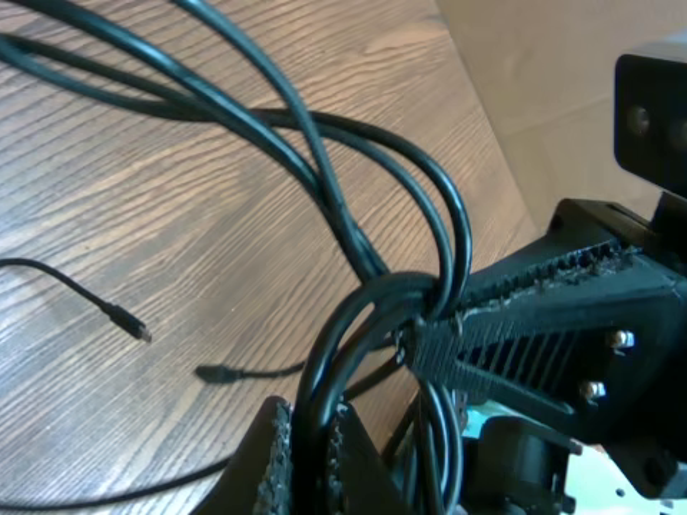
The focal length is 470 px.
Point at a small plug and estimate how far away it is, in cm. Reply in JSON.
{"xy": [126, 321], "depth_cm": 33.4}
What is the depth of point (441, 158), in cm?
66.9
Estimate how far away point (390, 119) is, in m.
0.599
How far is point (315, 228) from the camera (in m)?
0.476
